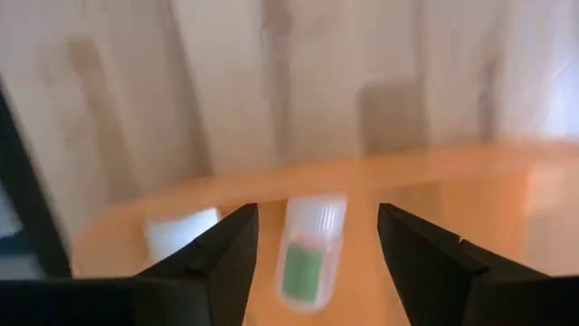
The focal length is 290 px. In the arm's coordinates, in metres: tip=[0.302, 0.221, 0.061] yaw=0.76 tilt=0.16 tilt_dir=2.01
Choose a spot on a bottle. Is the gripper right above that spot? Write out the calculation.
Bottle: at (320, 225)
Where the gripper would land: (307, 172)
Error right in the image ≈ 0.006 m
Error up in the image ≈ -0.025 m
Image right, in the arm's axes = (cos(yaw), sin(yaw)) = (cos(0.76), sin(0.76)) = (0.725, 0.689)
Image up, in the arm's axes = (-sin(yaw), cos(yaw)) = (-0.689, 0.725)
Move = error right · image right + error up · image up = 0.006 · (0.725, 0.689) + (-0.025) · (-0.689, 0.725) = (0.022, -0.014) m
New position = tip + move = (0.302, 0.221) + (0.022, -0.014) = (0.324, 0.207) m
Distance to move = √(0.022² + (-0.014)²) = 0.026 m
Lined up (within 0.02 m)? 0.026 ≥ 0.02, so no
